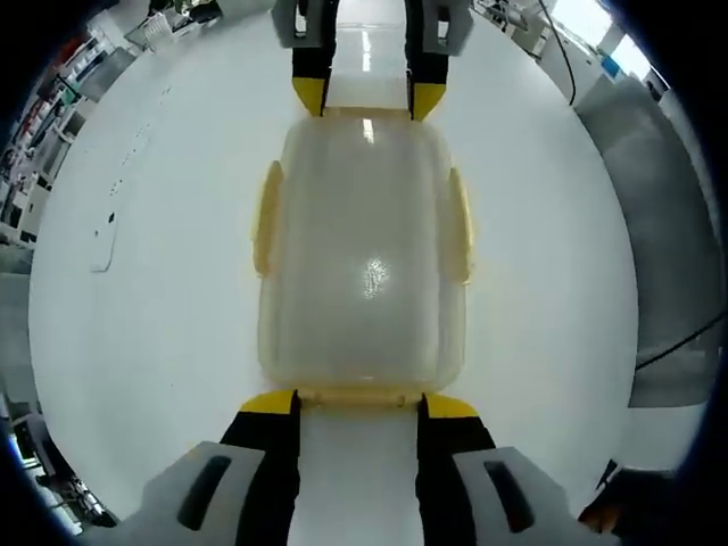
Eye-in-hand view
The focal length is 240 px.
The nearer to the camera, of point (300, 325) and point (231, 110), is point (300, 325).
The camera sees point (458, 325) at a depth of 12.9 cm.
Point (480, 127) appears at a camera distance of 15.3 cm.
